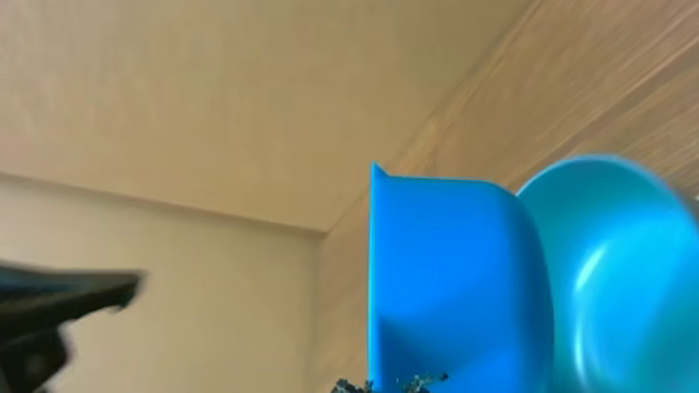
Looking at this photo, what's the depth of point (x=342, y=319)? Tell me briefly. Answer: That's 81.6 cm.
Which is further off, point (x=157, y=167) or point (x=437, y=15)? Tell me briefly. Answer: Point (x=157, y=167) lies farther out.
what depth is point (x=544, y=38) at
Tell me briefly. Answer: Its depth is about 46.1 cm.
Judging from the image, how far is point (x=544, y=38) from point (x=342, y=319)? Tell me briefly. Answer: Straight line: 51.5 cm.
Find the distance between point (x=437, y=15) and point (x=167, y=332). Tell me briefly. Answer: About 59.6 cm, straight-line.
Out of point (x=227, y=104) and point (x=167, y=332), which one is the farther away? Tell me briefly. Answer: Farther: point (x=167, y=332)
If I'm looking through this camera, how far away is point (x=620, y=230)? Tell me briefly. Answer: About 27.7 cm.
Give me the direct distance from point (x=227, y=104) to point (x=157, y=167). Tell me briefly. Answer: Just about 18.6 cm.
